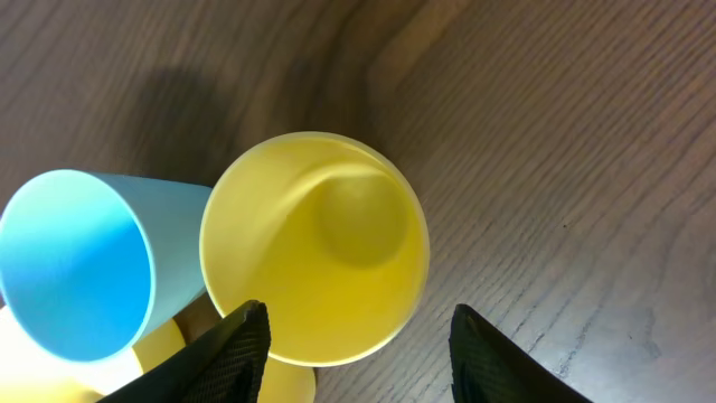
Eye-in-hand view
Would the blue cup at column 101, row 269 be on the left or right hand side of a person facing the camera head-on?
right
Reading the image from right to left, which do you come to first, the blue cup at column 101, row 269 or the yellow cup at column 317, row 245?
the yellow cup
